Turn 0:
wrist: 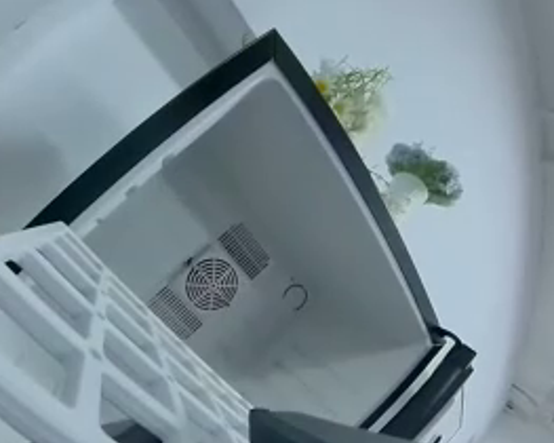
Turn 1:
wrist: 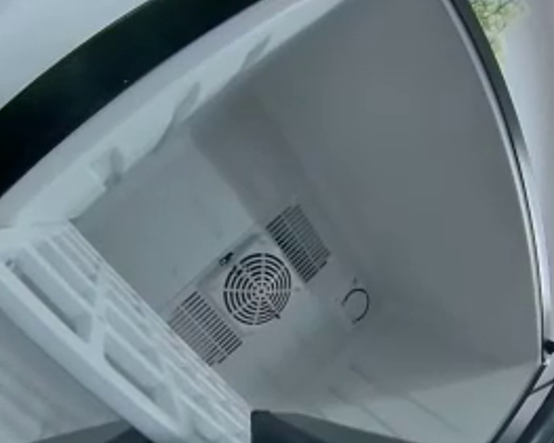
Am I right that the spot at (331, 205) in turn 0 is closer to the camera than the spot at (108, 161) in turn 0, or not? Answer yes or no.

No

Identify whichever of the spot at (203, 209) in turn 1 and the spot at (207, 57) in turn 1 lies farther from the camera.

The spot at (203, 209) in turn 1

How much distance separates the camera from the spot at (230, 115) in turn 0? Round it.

33 cm

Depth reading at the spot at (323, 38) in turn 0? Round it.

70 cm

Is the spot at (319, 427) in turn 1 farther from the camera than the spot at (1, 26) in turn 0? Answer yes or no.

No

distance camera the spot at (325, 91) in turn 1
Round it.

25 cm

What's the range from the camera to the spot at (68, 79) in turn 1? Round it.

8 cm

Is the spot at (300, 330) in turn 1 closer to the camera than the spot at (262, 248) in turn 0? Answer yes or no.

Yes

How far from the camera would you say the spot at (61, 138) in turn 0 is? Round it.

54 cm

